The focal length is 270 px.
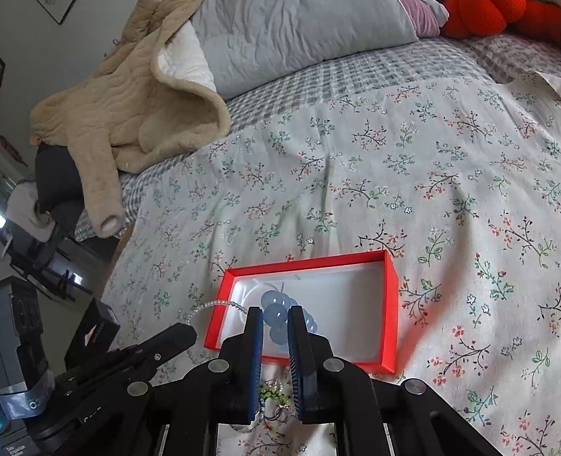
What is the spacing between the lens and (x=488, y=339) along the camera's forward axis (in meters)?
0.161

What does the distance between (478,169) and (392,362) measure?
0.813ft

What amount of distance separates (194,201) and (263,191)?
0.190m

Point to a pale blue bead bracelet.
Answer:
(275,301)

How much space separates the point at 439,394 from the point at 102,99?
1.277m

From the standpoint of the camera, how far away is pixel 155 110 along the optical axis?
0.798 meters

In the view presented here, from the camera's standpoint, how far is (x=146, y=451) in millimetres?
43

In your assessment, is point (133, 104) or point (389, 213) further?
point (133, 104)

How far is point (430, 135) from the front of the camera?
32.9 cm

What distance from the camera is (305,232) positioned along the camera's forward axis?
32.6 centimetres

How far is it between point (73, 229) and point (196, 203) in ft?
3.601

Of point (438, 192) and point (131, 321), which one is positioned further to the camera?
point (131, 321)

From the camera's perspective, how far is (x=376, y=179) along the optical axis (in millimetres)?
329

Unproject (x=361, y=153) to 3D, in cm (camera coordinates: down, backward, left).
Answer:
(-11.5, -38.3, -12.3)

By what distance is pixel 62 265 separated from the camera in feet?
6.180

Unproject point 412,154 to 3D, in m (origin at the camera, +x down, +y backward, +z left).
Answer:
(-0.107, -0.334, -0.187)

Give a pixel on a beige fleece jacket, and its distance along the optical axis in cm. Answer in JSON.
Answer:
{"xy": [138, 102], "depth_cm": 81.1}

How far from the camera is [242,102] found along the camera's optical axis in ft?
2.218

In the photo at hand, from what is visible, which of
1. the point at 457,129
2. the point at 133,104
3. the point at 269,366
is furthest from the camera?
the point at 133,104
